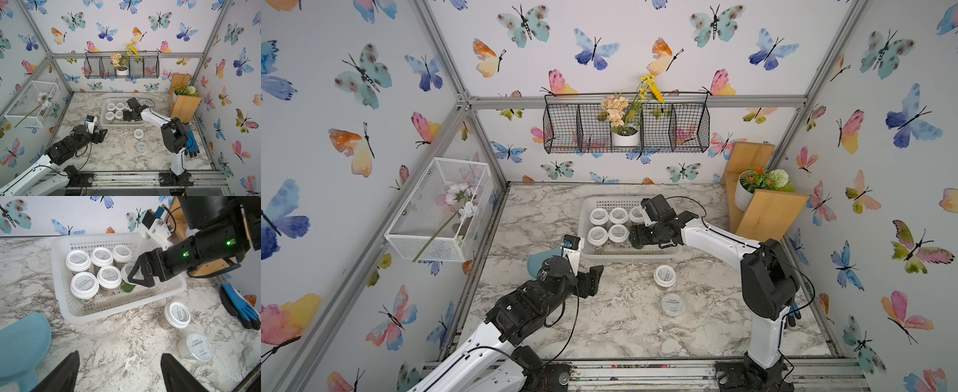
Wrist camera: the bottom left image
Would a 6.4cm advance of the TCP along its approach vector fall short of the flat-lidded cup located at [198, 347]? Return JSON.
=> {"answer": true}
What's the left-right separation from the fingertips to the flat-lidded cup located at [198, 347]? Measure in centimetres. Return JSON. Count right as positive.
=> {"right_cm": 21}
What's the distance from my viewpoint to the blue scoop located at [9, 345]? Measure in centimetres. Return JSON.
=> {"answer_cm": 26}
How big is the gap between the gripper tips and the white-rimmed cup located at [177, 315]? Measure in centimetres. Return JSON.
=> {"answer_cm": 28}
